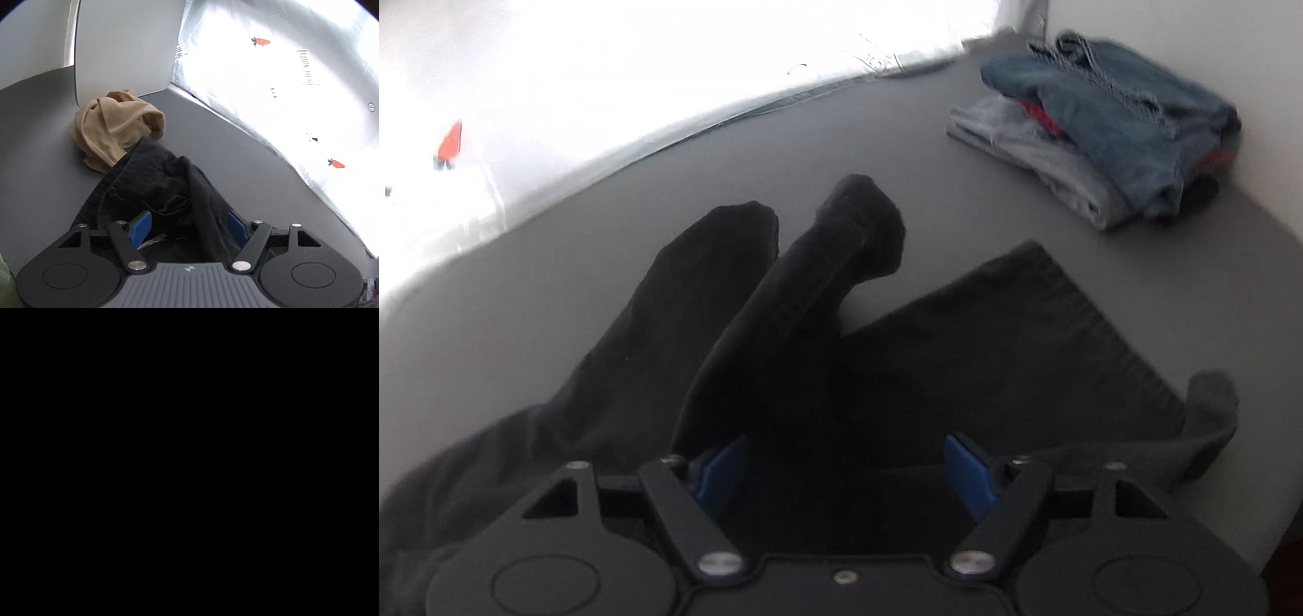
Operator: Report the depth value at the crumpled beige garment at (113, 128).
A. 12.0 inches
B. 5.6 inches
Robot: A
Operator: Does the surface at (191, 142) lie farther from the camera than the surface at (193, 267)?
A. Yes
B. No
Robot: A
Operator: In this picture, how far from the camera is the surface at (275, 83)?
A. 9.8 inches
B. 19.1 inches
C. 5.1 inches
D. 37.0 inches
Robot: B
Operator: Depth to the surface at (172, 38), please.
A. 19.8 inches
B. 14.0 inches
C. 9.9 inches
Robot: A
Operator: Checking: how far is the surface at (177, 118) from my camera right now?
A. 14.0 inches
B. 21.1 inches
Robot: B
